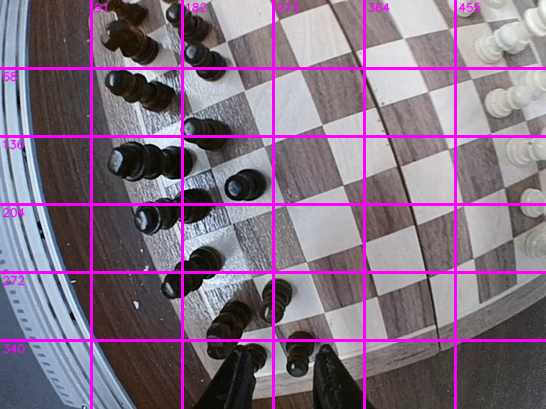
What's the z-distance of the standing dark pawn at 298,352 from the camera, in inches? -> 5 inches
